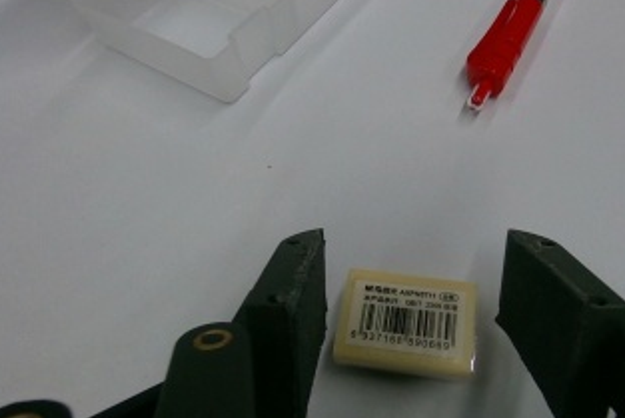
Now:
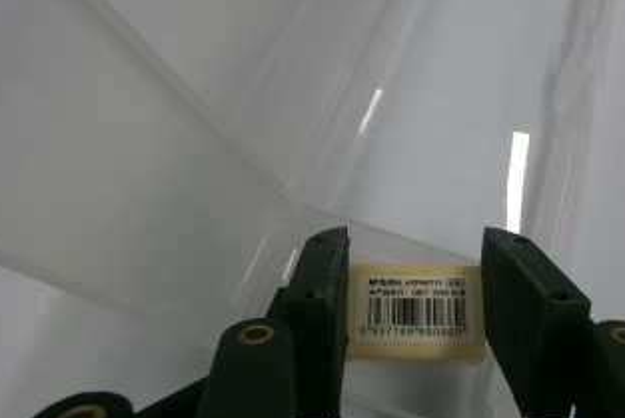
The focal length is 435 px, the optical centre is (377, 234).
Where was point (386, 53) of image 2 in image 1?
out of view
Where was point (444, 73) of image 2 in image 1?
out of view
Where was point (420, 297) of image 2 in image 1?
moved
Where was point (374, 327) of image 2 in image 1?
moved
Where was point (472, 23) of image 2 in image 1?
out of view
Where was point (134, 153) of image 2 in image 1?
out of view
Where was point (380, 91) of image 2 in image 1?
out of view
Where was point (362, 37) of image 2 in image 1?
out of view
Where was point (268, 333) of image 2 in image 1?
on the gripper
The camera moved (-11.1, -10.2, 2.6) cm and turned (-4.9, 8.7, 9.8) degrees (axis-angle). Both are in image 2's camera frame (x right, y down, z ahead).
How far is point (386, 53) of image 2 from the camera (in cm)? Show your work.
Match in image 1: out of view, so can't triangulate
Depth by eye ≈ 16.5 cm
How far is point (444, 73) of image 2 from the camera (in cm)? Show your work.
Match in image 1: out of view, so can't triangulate
Depth by eye ≈ 16.2 cm
